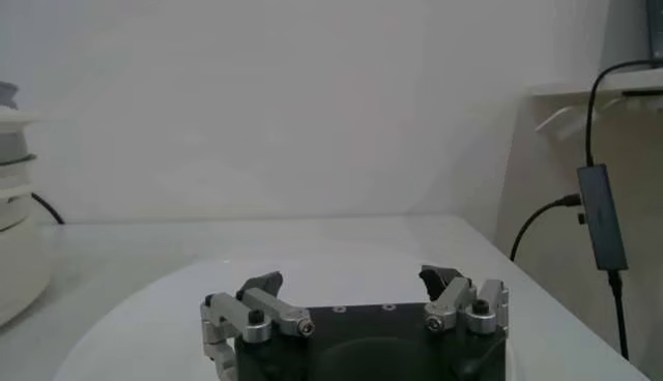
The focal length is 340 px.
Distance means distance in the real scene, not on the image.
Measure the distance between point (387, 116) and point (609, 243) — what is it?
13.77 inches

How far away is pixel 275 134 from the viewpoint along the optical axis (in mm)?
583

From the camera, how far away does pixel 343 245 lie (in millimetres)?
493

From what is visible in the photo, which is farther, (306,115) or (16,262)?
(306,115)

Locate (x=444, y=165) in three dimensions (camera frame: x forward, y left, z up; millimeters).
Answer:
(602, -195, 56)

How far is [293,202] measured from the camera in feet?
2.03

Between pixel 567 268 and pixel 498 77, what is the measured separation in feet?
1.16

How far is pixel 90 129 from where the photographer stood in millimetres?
576

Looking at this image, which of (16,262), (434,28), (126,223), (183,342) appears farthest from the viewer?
(126,223)

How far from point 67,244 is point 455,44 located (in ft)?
2.26

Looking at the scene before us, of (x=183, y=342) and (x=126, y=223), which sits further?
(x=126, y=223)

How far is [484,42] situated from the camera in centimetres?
54.3

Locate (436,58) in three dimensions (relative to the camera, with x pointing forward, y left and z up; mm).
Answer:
(549, -165, 224)

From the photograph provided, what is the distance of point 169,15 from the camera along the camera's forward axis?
527 mm

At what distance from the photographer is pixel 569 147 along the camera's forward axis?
1.788 ft

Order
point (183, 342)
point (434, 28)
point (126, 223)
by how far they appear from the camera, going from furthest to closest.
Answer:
point (126, 223) > point (434, 28) > point (183, 342)

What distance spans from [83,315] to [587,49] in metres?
0.78

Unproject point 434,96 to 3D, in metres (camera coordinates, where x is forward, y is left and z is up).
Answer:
(0.567, -0.167, 0.167)

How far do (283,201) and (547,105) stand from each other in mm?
467

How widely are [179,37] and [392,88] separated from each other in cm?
34.9

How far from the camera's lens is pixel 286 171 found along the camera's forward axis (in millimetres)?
603

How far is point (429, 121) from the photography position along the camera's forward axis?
1.901ft
